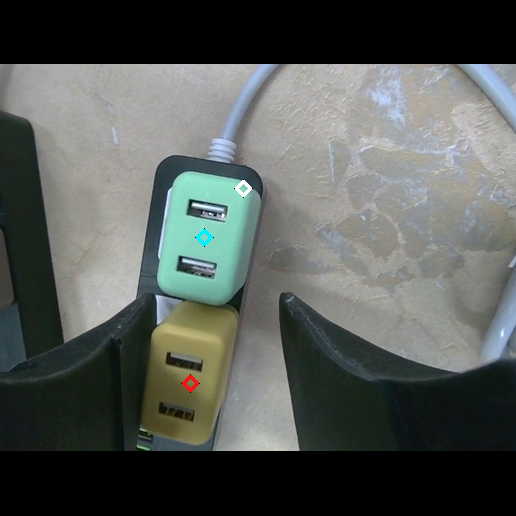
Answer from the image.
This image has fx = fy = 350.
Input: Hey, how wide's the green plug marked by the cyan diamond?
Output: ~3.0 centimeters
